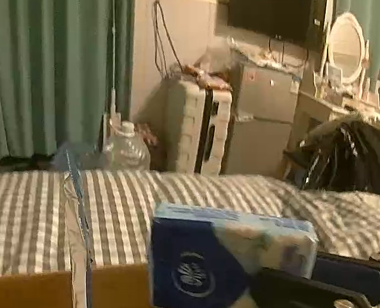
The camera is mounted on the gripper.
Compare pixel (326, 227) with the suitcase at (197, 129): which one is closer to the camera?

Pixel (326, 227)

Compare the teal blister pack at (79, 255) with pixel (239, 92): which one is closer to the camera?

The teal blister pack at (79, 255)

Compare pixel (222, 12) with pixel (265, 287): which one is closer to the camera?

Pixel (265, 287)

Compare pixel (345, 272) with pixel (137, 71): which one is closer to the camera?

Pixel (345, 272)

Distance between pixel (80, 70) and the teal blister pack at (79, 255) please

2.08 m

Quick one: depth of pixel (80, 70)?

2.01 m

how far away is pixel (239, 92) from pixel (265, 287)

1.78 m

